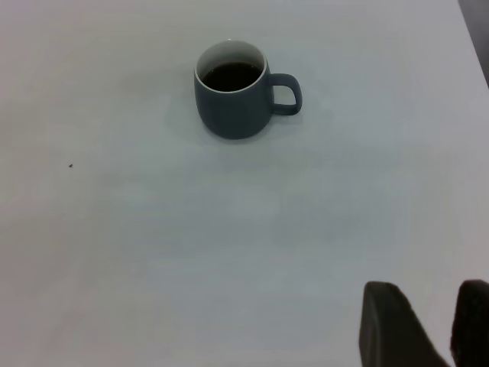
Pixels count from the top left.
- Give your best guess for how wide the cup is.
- 0.10 metres
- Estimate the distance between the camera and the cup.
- 0.50 metres
